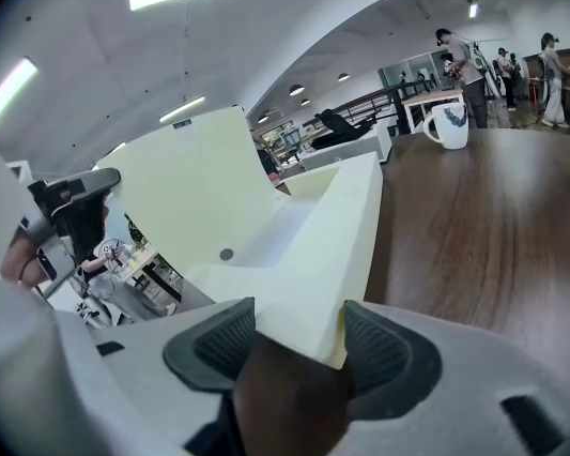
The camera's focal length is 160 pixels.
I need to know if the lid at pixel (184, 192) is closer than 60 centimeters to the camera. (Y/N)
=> Y.
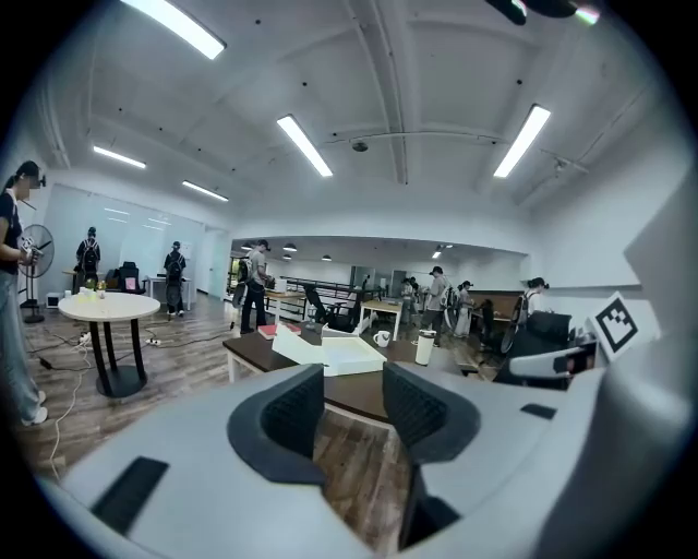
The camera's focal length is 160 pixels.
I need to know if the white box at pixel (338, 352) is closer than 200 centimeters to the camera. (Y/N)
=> Y.
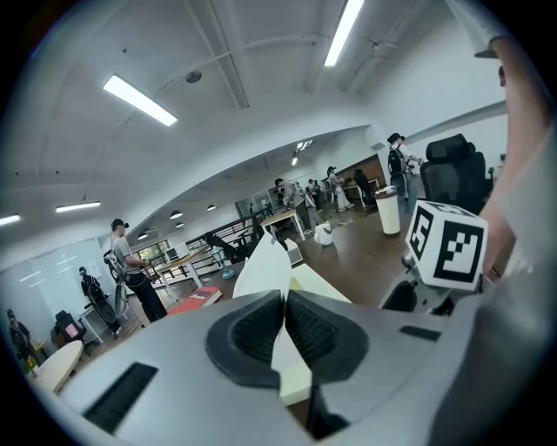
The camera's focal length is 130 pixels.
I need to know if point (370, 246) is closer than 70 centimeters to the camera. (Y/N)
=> Y.
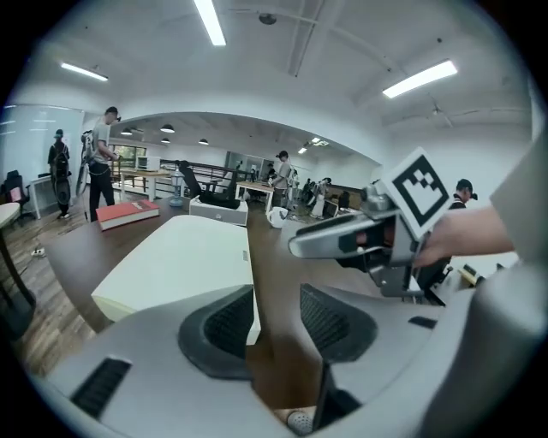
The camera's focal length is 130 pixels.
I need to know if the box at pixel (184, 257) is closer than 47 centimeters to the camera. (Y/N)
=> Y.
